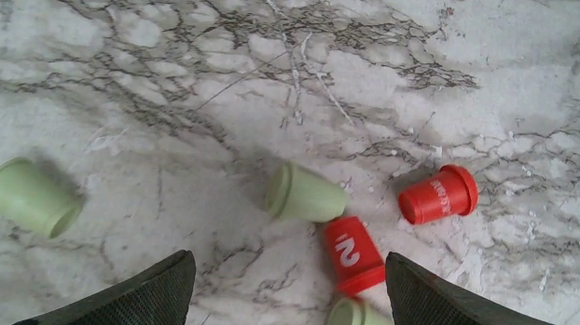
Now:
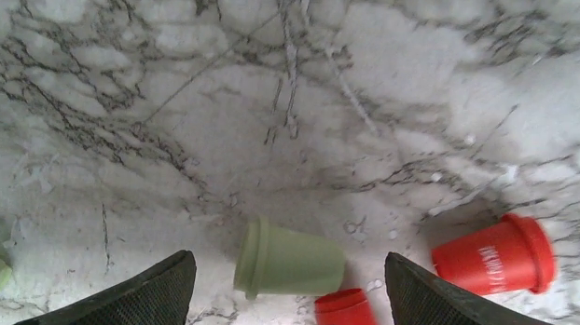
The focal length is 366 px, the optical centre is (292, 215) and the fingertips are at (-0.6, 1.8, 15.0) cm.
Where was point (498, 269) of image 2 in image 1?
[445, 196]
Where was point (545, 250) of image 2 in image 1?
[472, 185]
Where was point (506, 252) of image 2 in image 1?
[450, 186]
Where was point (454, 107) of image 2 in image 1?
[399, 111]
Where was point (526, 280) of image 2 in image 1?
[462, 205]
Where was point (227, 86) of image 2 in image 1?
[254, 90]
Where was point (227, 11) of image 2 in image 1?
[254, 48]
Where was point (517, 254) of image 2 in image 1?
[456, 186]
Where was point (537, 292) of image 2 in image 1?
[469, 213]
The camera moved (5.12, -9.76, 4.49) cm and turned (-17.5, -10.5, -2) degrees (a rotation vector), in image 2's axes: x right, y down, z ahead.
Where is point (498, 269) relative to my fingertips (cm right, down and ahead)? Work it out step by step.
In image 1: (445, 196)
Lens distortion: small
With the camera's turn undone = (445, 196) rotated by (17.5, 10.5, 2) degrees = (549, 77)
Shift in y = 77 - 269 = -192 px
Pixels from centre = 77 - 215 = -138 px
Depth = (focal length * move down - pixels from centre * move ahead) / shift = (366 * (-9.76) - (-138) * 4.49) / (-192) = (-3572.16 - (-619.62)) / (-192) = -2952.54 / (-192) = 15.4 cm
Right of the camera = (x - centre x) * depth / focal length = (498 - 292) * 15.4 / 366 = 8.7 cm
Down from the camera = (y - centre y) * depth / focal length = (269 - 215) * 15.4 / 366 = 2.3 cm
Offset = (right, down, depth) - fingertips = (8.7, 2.3, 15.4) - (-0.6, 1.8, 15.0) = (9.3, 0.5, 0.4) cm
Between the fingers? no
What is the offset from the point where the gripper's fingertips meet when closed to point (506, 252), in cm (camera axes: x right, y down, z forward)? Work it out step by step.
In image 1: (450, 186)
Lens distortion: small
With the camera's turn undone = (450, 186) rotated by (17.5, 10.5, 2) degrees = (558, 65)
Shift in y = 65 - 252 = -187 px
Pixels from centre = 65 - 215 = -150 px
Depth = (focal length * move down - pixels from centre * move ahead) / shift = (366 * (-9.76) - (-150) * 4.49) / (-187) = (-3572.16 - (-673.5)) / (-187) = -2898.66 / (-187) = 15.5 cm
Right of the camera = (x - centre x) * depth / focal length = (506 - 292) * 15.5 / 366 = 9.1 cm
Down from the camera = (y - centre y) * depth / focal length = (252 - 215) * 15.5 / 366 = 1.6 cm
Offset = (right, down, depth) - fingertips = (9.1, 1.6, 15.5) - (-0.6, 1.8, 15.0) = (9.7, -0.2, 0.5) cm
Between the fingers? no
